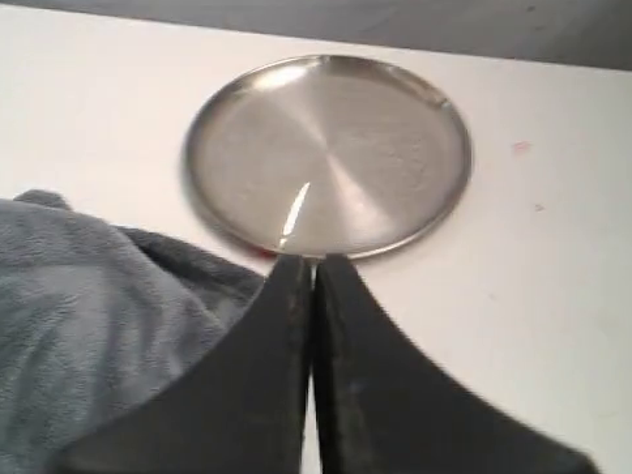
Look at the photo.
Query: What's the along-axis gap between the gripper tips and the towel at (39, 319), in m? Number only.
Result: 0.207
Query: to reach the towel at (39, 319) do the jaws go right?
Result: No
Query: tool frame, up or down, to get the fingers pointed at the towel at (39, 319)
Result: down
